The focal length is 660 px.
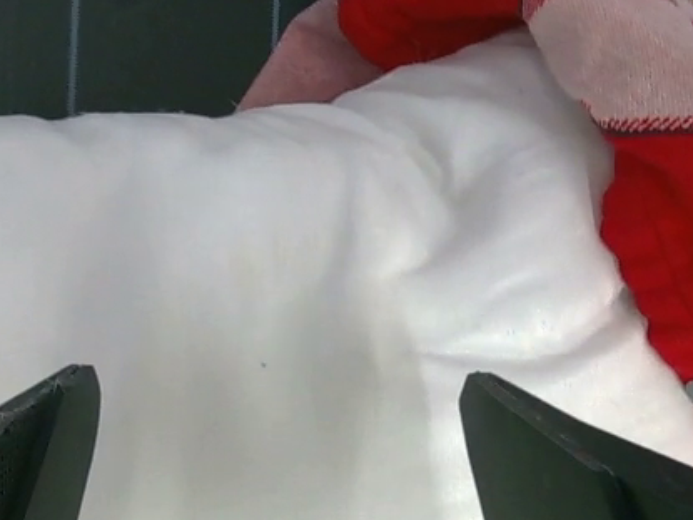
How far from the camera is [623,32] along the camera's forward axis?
196 millimetres

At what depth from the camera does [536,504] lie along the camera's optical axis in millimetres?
106

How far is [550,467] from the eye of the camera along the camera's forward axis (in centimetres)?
10.1

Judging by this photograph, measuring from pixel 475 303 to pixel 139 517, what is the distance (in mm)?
107

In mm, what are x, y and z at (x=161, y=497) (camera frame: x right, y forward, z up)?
(-46, 156, -59)

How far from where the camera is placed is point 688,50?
19.0 centimetres

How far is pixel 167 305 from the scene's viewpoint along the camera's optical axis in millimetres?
172

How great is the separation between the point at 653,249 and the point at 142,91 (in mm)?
255

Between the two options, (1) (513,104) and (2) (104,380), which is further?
(1) (513,104)

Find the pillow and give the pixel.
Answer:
(177, 285)

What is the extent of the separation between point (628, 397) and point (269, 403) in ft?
0.353

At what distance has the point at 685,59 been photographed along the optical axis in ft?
0.622

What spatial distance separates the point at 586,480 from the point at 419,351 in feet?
0.304

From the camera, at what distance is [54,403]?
0.116 meters

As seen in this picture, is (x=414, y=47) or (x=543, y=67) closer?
(x=543, y=67)

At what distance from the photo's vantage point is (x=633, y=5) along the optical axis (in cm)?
19.8

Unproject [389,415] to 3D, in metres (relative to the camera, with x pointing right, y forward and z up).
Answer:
(0.011, 0.172, -0.041)

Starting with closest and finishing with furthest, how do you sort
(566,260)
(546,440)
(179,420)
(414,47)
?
(546,440), (179,420), (566,260), (414,47)
